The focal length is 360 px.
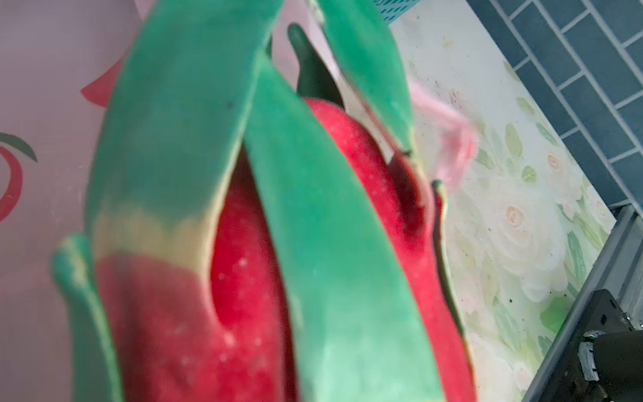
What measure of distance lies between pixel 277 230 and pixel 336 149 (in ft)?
0.064

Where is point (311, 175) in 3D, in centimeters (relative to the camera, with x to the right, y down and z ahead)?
(-0.2, -0.4, 6.4)

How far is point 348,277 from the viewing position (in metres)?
0.061

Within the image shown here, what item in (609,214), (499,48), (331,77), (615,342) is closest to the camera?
(331,77)

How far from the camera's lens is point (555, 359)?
37.4cm

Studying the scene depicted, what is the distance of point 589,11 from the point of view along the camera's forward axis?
21.95 inches

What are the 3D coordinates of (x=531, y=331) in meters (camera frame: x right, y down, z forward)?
(0.203, 0.121, 0.372)

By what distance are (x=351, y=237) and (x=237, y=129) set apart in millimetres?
26

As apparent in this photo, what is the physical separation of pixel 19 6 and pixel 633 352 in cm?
54.9

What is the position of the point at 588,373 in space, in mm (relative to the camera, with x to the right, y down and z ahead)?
(251, 154, 363)

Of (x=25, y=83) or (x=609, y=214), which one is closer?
(x=25, y=83)

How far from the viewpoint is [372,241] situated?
0.065m

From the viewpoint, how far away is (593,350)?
1.230 ft

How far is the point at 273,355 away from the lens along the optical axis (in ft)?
0.186

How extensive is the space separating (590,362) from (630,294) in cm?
19.1

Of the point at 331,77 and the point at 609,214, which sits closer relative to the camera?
the point at 331,77

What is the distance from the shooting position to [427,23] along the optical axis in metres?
0.504

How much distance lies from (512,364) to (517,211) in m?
0.170

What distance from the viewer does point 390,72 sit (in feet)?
0.292

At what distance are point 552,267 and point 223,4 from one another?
1.538 ft

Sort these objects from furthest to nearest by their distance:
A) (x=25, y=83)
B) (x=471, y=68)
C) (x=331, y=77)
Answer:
(x=471, y=68) > (x=25, y=83) > (x=331, y=77)

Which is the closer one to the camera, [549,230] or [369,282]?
[369,282]

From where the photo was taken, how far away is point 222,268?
58 mm
